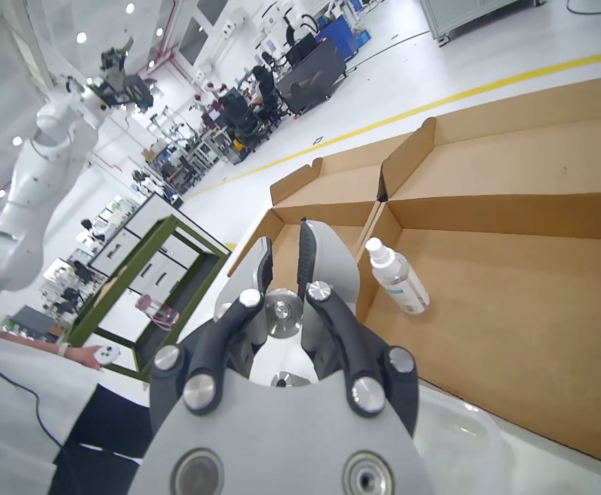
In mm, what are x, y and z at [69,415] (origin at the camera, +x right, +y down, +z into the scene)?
(-534, 429, 509)

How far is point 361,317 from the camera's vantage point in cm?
31.9

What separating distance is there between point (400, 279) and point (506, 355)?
125 mm

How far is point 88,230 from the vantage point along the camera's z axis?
5.025 meters

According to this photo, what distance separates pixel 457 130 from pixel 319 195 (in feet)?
0.948

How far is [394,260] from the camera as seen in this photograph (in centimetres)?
22.1

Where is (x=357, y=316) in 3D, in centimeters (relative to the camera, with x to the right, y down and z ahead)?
(9.6, 10.7, 31.3)

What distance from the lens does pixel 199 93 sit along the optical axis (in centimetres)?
575.6

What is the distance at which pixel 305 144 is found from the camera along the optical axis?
2.900 meters

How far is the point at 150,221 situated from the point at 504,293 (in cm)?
218.5

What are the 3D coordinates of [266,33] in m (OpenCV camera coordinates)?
(-0.330, -3.341, 3.451)

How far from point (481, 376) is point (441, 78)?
7.637ft

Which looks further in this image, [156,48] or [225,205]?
[156,48]

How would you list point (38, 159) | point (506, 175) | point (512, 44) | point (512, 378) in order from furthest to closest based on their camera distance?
point (512, 44) > point (38, 159) > point (506, 175) > point (512, 378)

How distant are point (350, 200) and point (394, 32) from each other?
457.7 centimetres

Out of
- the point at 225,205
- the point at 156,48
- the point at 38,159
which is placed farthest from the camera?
the point at 156,48

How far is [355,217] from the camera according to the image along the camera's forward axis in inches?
16.64

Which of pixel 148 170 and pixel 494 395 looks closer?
pixel 494 395

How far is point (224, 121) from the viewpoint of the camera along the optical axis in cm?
426.3

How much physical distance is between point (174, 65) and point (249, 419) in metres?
7.786

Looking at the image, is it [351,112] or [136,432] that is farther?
[351,112]

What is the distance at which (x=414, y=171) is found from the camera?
36.8cm

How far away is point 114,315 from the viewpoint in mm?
3907
